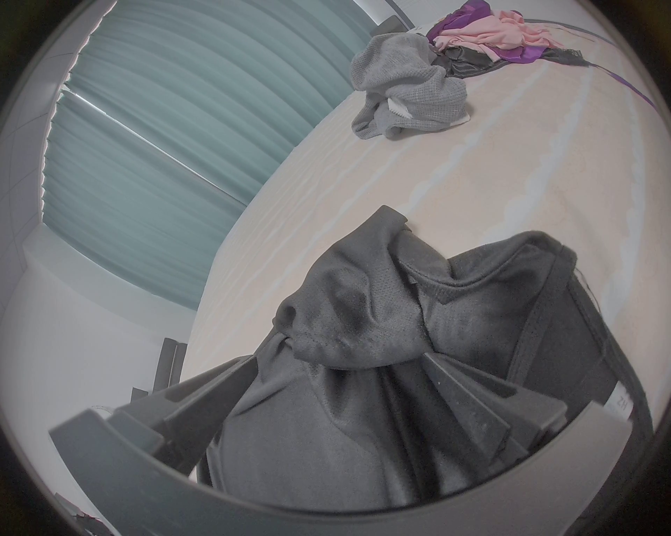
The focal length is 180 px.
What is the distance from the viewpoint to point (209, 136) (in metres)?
0.92

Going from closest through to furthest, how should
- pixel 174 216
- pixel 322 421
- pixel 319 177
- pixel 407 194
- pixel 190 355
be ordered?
pixel 322 421 < pixel 407 194 < pixel 319 177 < pixel 190 355 < pixel 174 216

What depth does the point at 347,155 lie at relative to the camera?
28.7 centimetres

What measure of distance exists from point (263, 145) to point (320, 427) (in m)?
1.48

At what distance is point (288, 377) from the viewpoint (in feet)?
0.47

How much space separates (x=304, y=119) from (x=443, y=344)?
4.801 feet

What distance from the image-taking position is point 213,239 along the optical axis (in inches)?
57.12

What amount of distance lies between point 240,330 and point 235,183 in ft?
4.42

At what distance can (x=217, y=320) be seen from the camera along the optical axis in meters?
0.39

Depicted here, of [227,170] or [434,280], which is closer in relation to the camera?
[434,280]

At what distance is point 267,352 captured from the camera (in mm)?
168

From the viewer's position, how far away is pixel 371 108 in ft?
0.79

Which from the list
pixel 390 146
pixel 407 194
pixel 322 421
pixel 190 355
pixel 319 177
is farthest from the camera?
pixel 190 355

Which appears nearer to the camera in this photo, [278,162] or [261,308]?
[261,308]

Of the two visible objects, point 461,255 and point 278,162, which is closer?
point 461,255

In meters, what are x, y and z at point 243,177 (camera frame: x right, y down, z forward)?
(-0.698, -0.692, 1.195)

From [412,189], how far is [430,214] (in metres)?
0.04

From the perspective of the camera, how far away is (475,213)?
100 mm

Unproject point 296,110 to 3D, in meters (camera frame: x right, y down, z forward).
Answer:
(-0.263, -1.082, 0.975)

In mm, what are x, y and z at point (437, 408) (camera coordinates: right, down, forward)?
(50, 68, 67)

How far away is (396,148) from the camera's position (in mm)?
197

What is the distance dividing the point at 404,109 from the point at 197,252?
6.343ft

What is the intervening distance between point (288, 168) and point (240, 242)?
13.14 inches
